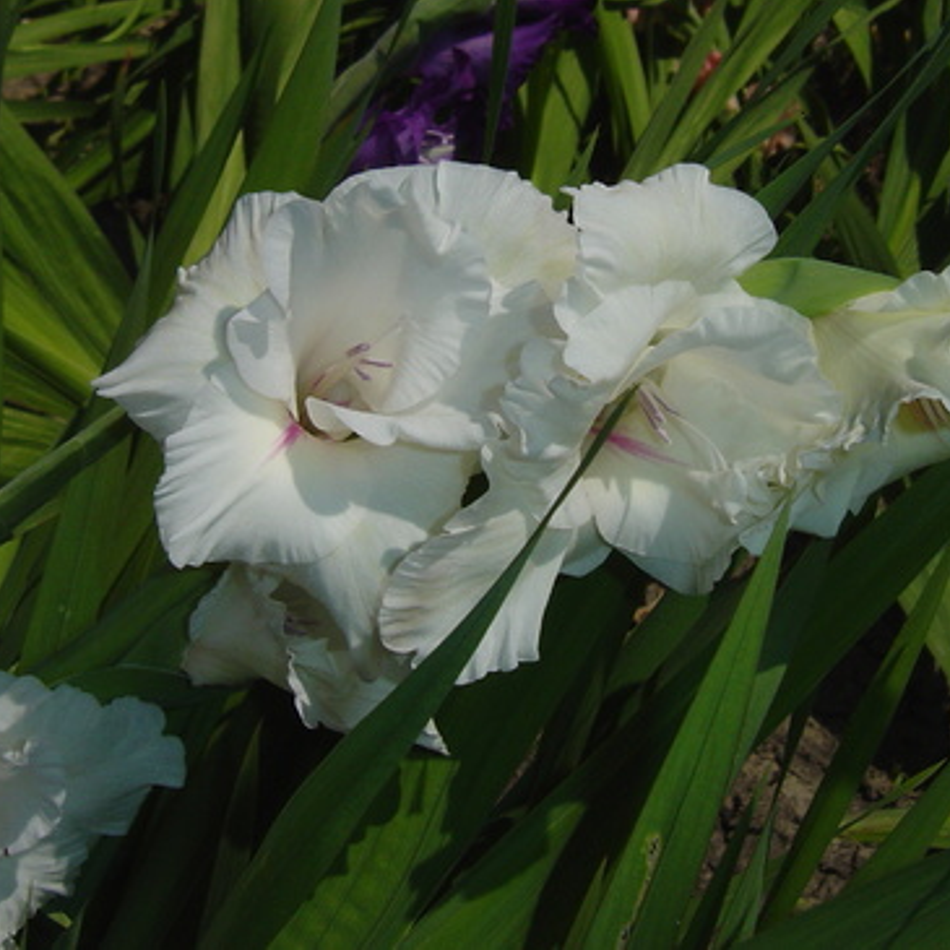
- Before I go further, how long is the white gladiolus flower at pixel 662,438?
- 13.0 centimeters
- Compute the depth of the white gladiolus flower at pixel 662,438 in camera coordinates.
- 60.8 centimeters
